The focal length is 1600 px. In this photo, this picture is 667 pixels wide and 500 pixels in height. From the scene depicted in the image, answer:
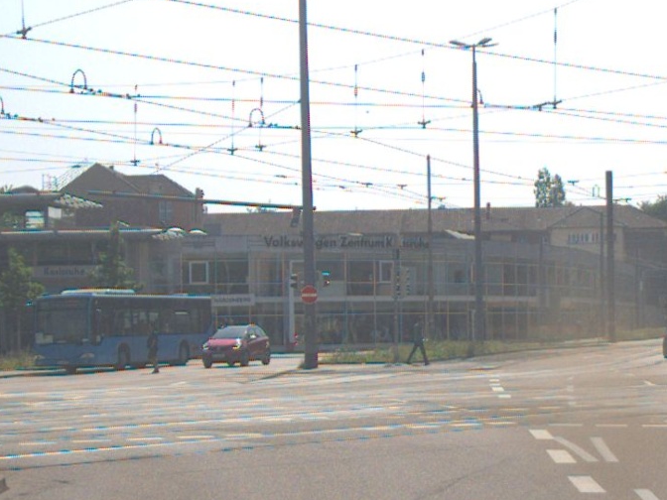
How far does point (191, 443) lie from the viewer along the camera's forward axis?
20.6 m

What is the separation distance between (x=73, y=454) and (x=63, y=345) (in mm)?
42854

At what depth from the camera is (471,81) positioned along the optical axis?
77.1m

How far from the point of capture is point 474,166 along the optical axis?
77.2 m

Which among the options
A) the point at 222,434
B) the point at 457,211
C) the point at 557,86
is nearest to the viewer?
the point at 222,434

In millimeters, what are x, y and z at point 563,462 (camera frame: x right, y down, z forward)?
(2604, 2291, 17957)

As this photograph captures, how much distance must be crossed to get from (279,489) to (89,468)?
2.88 m

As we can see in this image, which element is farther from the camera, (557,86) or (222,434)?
(557,86)

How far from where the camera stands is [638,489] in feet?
50.5

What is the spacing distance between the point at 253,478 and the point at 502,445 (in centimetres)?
450

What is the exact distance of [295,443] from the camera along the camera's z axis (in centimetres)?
2033

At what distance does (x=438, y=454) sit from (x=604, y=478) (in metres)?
2.84

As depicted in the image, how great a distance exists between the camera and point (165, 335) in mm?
67149

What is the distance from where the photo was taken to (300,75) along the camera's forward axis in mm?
56102

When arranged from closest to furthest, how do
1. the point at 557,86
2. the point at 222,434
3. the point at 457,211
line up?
the point at 222,434, the point at 557,86, the point at 457,211

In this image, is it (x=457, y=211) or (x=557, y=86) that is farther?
(x=457, y=211)

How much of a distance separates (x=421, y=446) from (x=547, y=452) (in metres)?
1.63

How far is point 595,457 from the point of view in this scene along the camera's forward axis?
18544 mm

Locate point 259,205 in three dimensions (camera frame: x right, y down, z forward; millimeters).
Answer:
(-2555, -1463, 56278)

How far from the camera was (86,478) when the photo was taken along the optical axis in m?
16.4

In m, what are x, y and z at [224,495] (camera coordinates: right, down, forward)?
(-1.01, 2.18, 14.94)

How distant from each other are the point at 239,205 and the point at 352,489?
1625 inches
